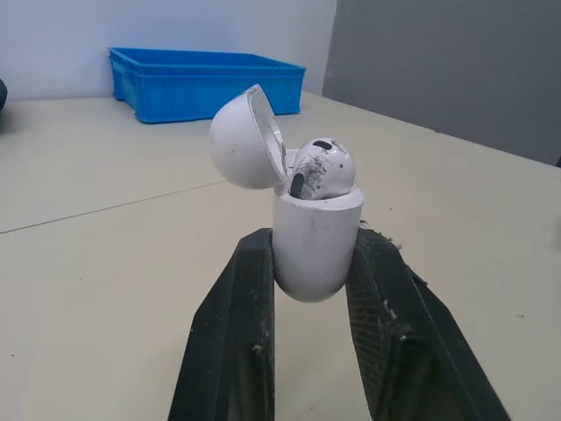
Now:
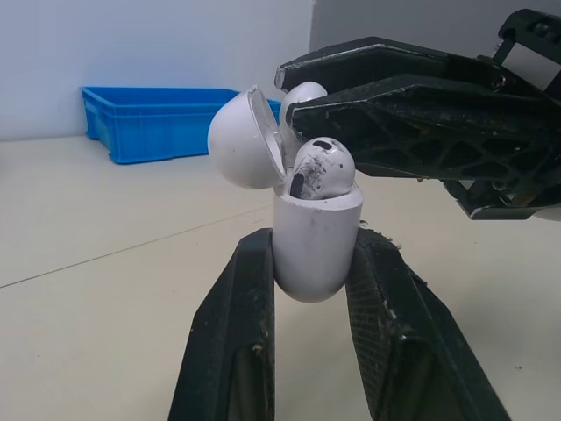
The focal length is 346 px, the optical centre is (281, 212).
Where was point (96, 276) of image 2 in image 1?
[127, 222]
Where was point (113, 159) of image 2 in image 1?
[139, 118]
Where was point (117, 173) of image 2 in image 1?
[142, 132]
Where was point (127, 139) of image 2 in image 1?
[153, 98]
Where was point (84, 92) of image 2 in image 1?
[112, 52]
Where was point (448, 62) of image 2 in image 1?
moved
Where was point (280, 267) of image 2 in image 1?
on the gripper
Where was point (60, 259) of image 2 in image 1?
[93, 205]
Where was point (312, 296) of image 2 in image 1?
on the gripper
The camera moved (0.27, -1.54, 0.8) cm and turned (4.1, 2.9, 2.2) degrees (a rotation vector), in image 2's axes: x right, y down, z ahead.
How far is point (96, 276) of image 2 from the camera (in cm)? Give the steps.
Match in image 1: (127, 222)
Lens distortion: small
Without the rotation = (127, 222) rotated by (-4.1, -2.9, -2.2) degrees = (106, 254)
Disparity in y = 254 - 276 = -22 px
Pixels from centre = 254 - 212 = 42 px
Depth = (focal length * move down - pixels from centre * move ahead) / disparity = (346 * (-1.54) - 42 * 0.8) / (-22) = (-532.84 - 33.6) / (-22) = -566.44 / (-22) = 25.7 cm
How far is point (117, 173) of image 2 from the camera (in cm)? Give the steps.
Match in image 1: (142, 132)
Lens distortion: small
Without the rotation = (142, 132) rotated by (-4.1, -2.9, -2.2) degrees = (121, 162)
Disparity in y = 162 - 173 = -11 px
Pixels from centre = 162 - 212 = -50 px
Depth = (focal length * move down - pixels from centre * move ahead) / disparity = (346 * (-1.54) - (-50) * 0.8) / (-11) = (-532.84 - (-40)) / (-11) = -492.84 / (-11) = 44.8 cm
